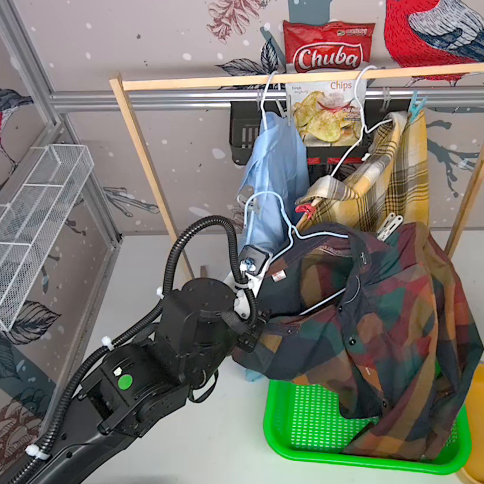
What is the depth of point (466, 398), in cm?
81.1
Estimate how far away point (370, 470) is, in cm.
74.1
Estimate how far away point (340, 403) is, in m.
0.872
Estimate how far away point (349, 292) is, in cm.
64.4
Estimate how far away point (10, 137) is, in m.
0.854
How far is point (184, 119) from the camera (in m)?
1.023
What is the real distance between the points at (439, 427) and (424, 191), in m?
0.495
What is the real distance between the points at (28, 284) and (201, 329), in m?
0.463
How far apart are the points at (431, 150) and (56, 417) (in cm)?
100.9
